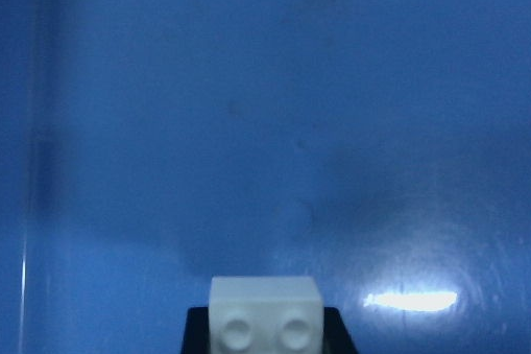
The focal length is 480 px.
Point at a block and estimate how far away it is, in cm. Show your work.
Location: (265, 319)
Edge pixels: (210, 341), (321, 341)
Size in the image = 321 - 210 = 111 px
Actual size: about 3.2 cm
Distance = focal length * actual size / size in the image = 480 * 3.2 / 111 = 13.8 cm
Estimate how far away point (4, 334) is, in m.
0.19
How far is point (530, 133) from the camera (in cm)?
18.9
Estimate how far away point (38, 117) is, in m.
0.19
